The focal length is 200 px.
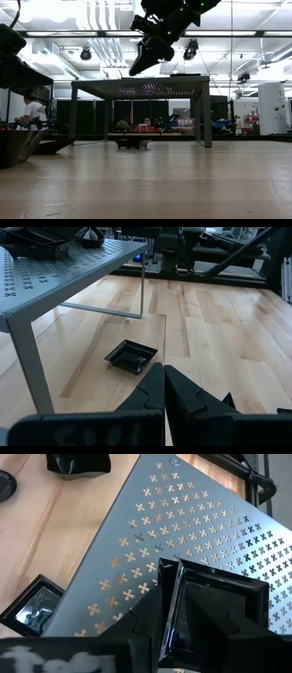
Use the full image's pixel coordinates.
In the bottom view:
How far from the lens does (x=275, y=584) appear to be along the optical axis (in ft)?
0.574

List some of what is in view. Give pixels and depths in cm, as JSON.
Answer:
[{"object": "square plate", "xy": [228, 599], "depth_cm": 12.3}, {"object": "grey rack", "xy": [208, 527], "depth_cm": 16.6}]

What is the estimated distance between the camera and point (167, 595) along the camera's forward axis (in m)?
0.119

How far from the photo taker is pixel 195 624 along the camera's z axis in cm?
8.8

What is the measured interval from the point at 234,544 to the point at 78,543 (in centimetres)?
20.6

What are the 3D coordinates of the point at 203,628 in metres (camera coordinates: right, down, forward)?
(0.023, 0.026, 0.078)

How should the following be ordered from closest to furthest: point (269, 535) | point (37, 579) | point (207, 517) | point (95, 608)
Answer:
point (95, 608) → point (207, 517) → point (269, 535) → point (37, 579)

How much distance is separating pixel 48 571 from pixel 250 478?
45.7 cm

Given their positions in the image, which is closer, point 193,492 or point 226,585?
point 226,585

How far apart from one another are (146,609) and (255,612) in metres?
0.083

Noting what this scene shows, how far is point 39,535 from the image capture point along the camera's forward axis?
26.8 cm

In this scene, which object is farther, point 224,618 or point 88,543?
point 88,543

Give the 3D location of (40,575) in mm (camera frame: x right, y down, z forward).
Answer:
(-128, 14, 248)

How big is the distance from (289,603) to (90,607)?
17.4 cm

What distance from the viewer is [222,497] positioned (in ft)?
0.596

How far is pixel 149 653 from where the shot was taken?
2.27 inches

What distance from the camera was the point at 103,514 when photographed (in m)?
0.308

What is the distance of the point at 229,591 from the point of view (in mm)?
125
